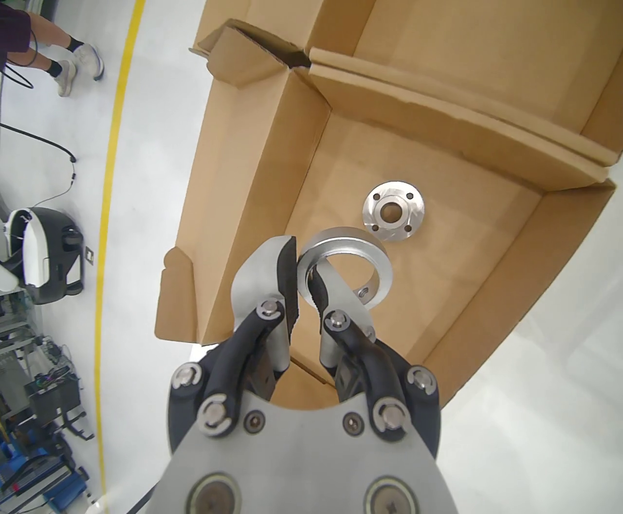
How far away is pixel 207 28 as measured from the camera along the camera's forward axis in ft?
0.980

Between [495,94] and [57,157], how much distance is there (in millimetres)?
2646

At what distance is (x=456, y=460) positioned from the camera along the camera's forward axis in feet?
0.794

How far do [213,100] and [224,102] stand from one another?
1.26 inches

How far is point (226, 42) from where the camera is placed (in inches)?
7.79

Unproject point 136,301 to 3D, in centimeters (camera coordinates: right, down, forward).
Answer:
(-117.9, 28.6, 159.6)

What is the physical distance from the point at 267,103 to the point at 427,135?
0.137m

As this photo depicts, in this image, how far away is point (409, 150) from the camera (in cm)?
20.8

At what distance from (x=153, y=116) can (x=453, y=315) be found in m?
1.624

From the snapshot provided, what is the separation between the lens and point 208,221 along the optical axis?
1.069ft

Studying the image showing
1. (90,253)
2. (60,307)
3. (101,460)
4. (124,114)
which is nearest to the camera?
(124,114)

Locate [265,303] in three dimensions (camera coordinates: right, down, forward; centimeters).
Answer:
(-1.4, 1.6, 8.6)

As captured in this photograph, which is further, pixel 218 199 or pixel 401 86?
pixel 218 199

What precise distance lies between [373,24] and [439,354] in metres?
0.317

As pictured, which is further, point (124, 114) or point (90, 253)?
point (90, 253)

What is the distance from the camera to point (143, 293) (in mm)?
1542

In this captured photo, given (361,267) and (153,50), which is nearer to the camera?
(361,267)

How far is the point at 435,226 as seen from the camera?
211mm

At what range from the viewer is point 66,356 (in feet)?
7.554

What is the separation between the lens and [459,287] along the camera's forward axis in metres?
0.212

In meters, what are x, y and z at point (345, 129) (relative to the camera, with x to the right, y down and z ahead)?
(0.041, -0.130, 0.227)

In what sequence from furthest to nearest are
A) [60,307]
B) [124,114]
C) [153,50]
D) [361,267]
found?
[60,307] > [124,114] > [153,50] > [361,267]

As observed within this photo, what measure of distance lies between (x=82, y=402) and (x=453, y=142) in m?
3.749
